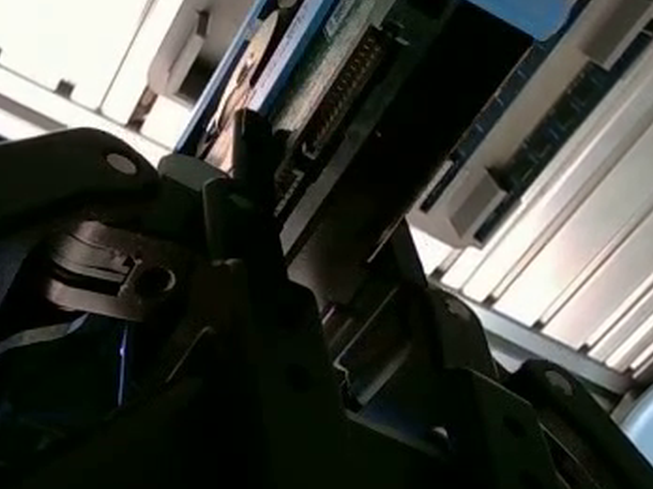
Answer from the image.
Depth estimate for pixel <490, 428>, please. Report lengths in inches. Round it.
4 inches
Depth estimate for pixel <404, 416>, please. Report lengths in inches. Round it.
5 inches
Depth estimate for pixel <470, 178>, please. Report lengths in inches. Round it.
16 inches
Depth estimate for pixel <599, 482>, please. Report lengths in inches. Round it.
4 inches
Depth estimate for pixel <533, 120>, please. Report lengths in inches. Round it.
16 inches
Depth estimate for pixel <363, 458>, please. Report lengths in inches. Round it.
3 inches
